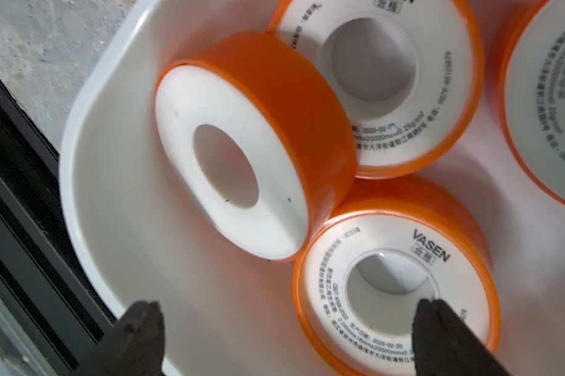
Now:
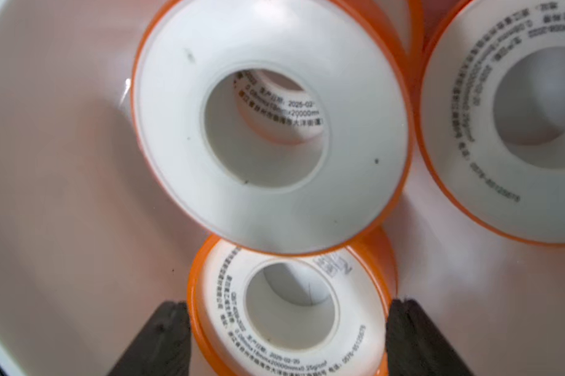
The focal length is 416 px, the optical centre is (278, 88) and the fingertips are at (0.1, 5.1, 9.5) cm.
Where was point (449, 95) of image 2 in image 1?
[534, 91]
